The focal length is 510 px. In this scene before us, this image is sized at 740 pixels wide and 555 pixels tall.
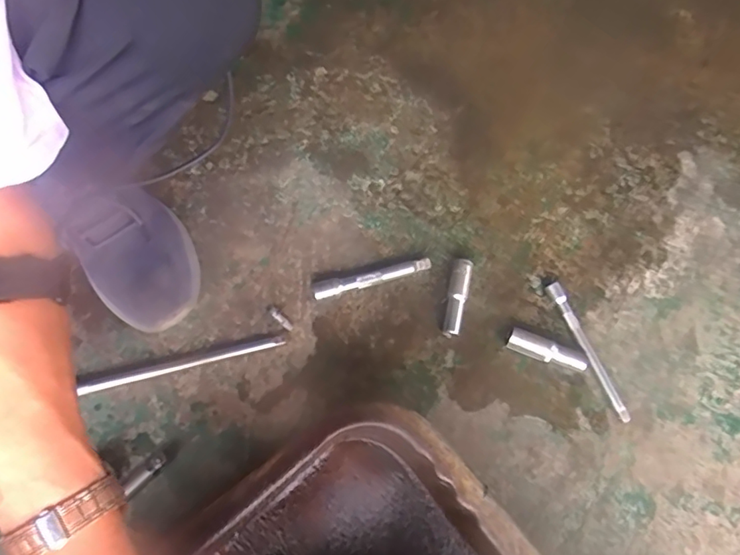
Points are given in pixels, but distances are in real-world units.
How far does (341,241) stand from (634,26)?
48.1 centimetres

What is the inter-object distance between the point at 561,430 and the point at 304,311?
0.282m

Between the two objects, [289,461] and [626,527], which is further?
[626,527]

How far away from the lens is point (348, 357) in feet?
1.697

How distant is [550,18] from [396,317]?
1.523 ft

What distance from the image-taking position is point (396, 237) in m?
0.560

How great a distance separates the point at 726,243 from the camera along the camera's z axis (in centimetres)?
56.6

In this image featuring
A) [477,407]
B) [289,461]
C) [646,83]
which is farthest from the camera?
[646,83]

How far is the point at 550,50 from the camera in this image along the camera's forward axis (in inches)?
26.10

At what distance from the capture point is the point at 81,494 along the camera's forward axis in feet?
0.930

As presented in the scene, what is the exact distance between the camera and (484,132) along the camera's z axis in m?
0.612

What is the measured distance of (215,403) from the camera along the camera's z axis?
49.8cm

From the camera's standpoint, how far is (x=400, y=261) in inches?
21.48

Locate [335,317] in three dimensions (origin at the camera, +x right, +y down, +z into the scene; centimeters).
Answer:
(-3.6, 4.1, 52.4)

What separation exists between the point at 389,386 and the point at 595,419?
0.207 metres

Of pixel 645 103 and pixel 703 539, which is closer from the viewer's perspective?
pixel 703 539

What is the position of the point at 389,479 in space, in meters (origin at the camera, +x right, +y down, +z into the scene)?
(0.018, 0.188, 0.473)

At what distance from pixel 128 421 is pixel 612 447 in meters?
0.469

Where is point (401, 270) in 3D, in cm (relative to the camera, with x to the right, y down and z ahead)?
(3.3, -0.7, 53.3)

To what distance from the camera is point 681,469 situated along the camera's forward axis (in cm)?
49.1

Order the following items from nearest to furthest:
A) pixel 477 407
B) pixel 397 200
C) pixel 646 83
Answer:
1. pixel 477 407
2. pixel 397 200
3. pixel 646 83

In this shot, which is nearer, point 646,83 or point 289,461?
point 289,461

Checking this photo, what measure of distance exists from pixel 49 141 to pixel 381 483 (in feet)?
1.248
